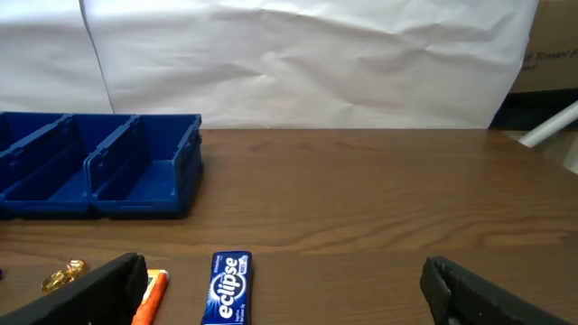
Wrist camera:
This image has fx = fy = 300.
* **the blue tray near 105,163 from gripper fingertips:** 335 mm
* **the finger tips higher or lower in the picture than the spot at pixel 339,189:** lower
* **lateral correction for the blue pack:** left
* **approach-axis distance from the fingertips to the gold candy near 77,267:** 127 mm
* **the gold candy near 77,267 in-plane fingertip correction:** left: 207 mm / down: 149 mm
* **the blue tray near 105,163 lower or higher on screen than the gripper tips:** higher
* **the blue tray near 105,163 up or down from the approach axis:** down
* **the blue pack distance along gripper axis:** 82 mm
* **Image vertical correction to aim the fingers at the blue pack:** down
